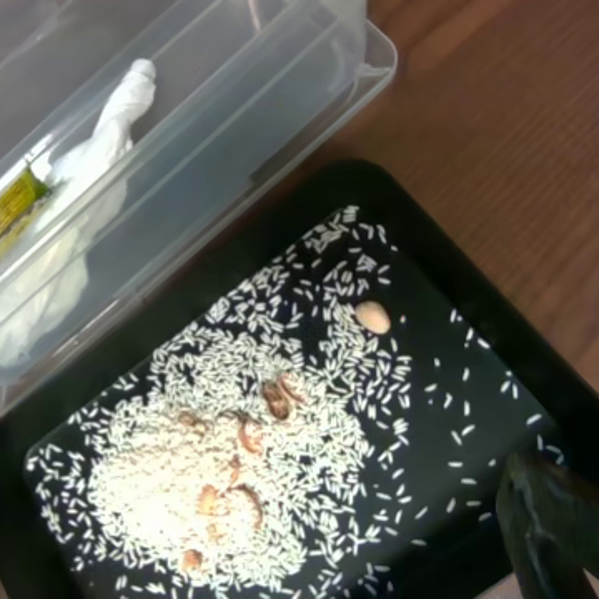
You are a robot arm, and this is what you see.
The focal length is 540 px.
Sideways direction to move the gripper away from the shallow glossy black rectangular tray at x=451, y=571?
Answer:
left
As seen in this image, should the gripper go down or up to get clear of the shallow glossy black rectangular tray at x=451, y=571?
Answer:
up
